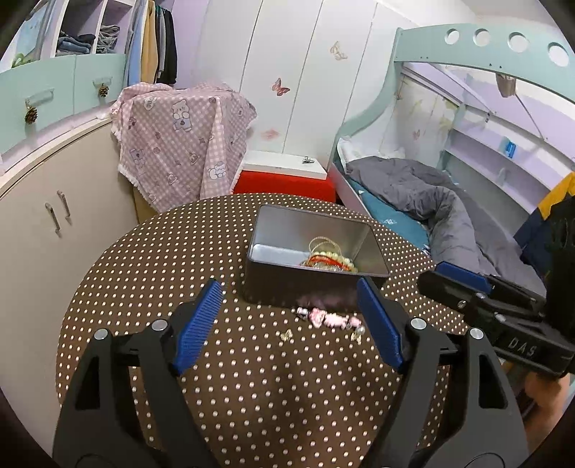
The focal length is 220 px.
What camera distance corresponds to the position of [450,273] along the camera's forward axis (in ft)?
0.500

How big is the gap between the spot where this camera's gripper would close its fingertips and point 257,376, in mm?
105

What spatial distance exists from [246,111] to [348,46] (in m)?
0.865

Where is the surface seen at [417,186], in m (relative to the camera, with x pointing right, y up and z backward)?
(0.738, 0.208, -1.121)

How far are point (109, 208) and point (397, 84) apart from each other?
1.964 metres

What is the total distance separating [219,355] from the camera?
0.546ft

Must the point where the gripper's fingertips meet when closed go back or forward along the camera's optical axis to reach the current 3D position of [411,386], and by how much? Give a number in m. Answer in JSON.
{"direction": "back", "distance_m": 0.088}

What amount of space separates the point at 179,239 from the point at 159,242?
0.095 ft

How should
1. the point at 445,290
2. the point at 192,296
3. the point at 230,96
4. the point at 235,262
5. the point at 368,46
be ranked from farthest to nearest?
the point at 368,46, the point at 230,96, the point at 235,262, the point at 192,296, the point at 445,290

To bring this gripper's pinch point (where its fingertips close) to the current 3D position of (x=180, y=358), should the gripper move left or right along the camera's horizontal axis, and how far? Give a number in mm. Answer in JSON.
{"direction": "left", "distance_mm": 36}

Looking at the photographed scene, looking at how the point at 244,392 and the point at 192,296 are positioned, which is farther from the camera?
the point at 192,296

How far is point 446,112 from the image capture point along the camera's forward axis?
1.438 m

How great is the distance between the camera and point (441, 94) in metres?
1.329

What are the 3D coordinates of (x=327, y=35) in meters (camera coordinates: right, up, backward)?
(0.258, 1.261, -1.095)

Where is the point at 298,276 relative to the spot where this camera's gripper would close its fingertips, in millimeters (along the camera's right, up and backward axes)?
(8, -13, -64)

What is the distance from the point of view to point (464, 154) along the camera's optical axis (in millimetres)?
1431

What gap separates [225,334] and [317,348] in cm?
8.9

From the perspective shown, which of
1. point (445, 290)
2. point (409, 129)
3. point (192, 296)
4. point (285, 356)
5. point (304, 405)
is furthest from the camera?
point (409, 129)

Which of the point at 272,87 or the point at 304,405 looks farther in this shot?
the point at 272,87

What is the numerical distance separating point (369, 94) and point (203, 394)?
1.778m

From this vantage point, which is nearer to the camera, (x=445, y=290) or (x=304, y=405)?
(x=445, y=290)

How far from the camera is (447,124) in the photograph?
150.5 centimetres

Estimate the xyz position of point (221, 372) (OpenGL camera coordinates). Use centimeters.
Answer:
(-5.8, -12.8, -15.4)

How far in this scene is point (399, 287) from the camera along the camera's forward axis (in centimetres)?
27.7

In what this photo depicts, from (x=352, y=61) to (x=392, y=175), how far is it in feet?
2.828

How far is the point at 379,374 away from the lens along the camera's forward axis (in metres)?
0.172

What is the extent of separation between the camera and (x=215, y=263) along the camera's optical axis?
0.256 meters
